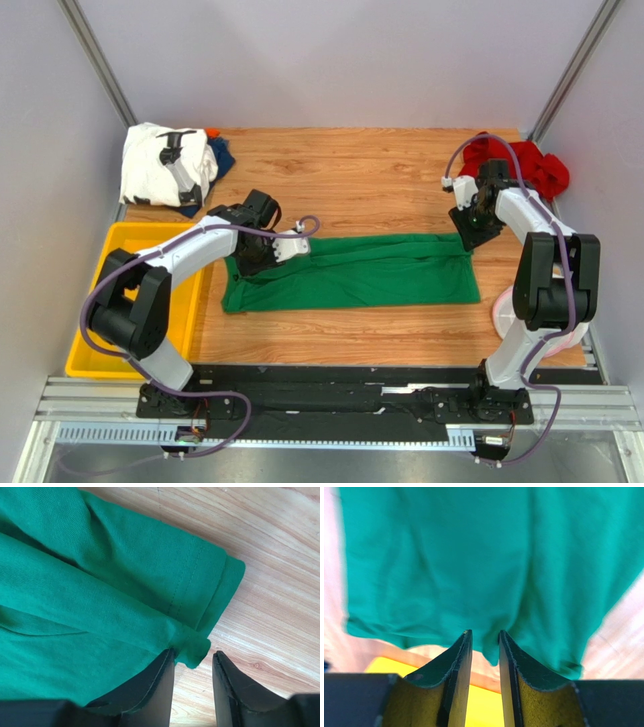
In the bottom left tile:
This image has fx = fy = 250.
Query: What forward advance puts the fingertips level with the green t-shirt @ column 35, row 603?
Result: approx. 1.4 cm
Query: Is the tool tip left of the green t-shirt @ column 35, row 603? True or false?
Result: false
